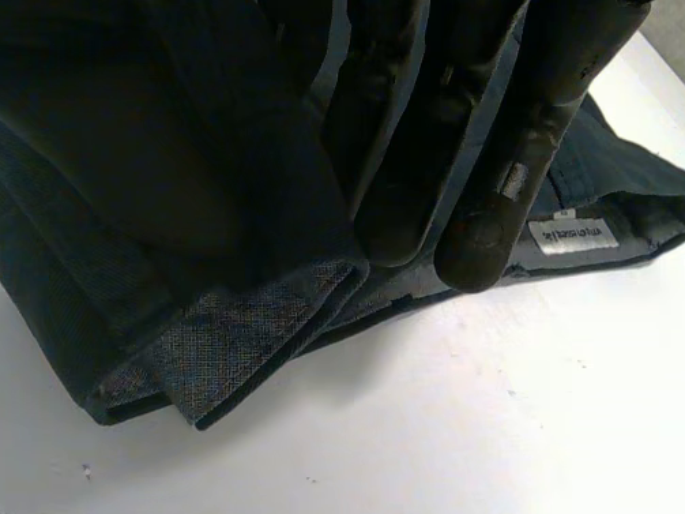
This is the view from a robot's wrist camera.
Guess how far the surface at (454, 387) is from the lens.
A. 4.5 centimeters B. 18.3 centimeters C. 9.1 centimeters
B. 18.3 centimeters

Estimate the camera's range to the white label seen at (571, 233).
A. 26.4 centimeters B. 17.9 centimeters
A. 26.4 centimeters

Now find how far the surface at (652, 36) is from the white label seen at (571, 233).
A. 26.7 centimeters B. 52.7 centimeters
B. 52.7 centimeters

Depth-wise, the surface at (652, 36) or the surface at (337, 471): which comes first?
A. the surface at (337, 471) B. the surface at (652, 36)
A. the surface at (337, 471)

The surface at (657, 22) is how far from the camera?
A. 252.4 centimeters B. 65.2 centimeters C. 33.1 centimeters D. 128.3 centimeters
B. 65.2 centimeters

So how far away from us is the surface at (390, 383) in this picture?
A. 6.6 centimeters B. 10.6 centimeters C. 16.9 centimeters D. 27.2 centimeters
C. 16.9 centimeters

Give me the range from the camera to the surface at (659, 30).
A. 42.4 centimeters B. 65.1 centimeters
B. 65.1 centimeters

